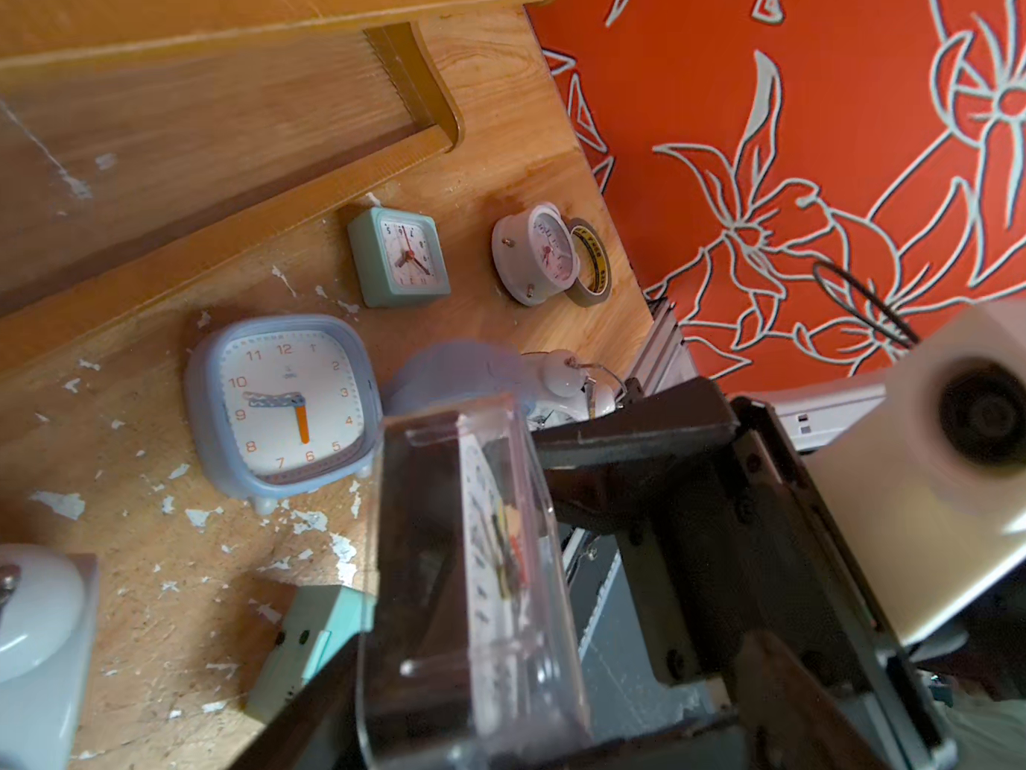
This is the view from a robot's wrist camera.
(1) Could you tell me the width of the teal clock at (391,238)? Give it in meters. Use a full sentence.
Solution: The breadth of the teal clock at (391,238) is about 0.066 meters.
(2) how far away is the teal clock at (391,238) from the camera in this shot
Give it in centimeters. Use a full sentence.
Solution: Measured from the camera, the teal clock at (391,238) is 36.2 centimeters away.
